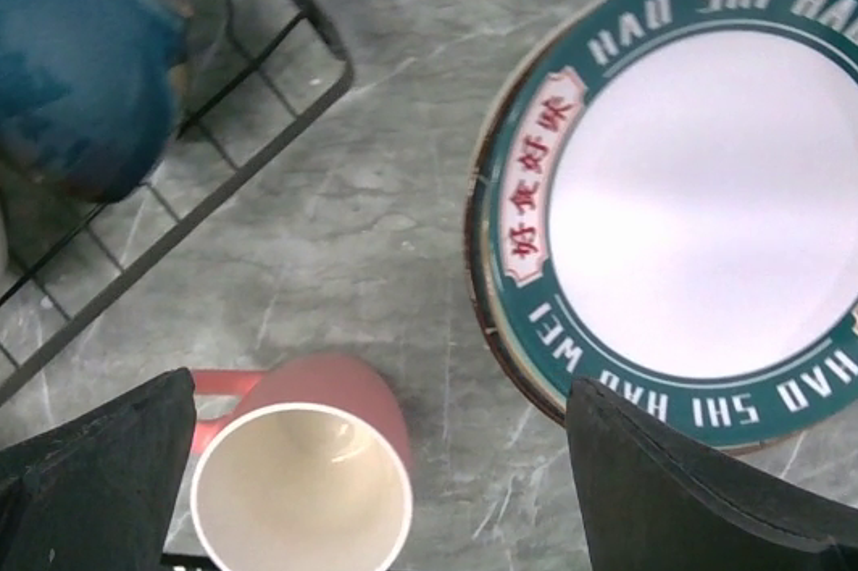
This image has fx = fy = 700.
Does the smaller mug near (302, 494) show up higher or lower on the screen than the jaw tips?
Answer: lower
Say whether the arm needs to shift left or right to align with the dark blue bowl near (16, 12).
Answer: left
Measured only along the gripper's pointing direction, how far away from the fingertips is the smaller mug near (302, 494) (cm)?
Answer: ~5.2 cm
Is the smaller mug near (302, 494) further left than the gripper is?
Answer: yep
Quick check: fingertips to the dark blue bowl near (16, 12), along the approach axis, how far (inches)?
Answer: ~4.5 in
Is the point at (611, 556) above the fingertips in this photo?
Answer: nope
